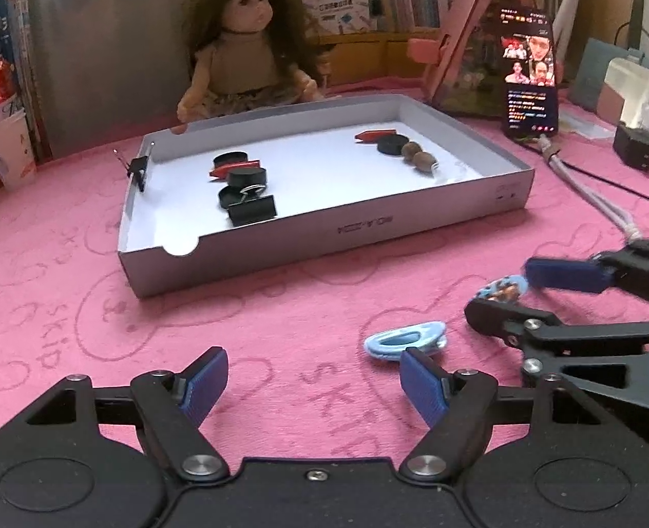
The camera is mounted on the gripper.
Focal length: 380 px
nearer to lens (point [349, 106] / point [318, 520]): point [318, 520]
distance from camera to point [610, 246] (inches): 10
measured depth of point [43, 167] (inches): 17
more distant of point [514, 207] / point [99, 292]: point [514, 207]
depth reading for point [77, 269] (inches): 10
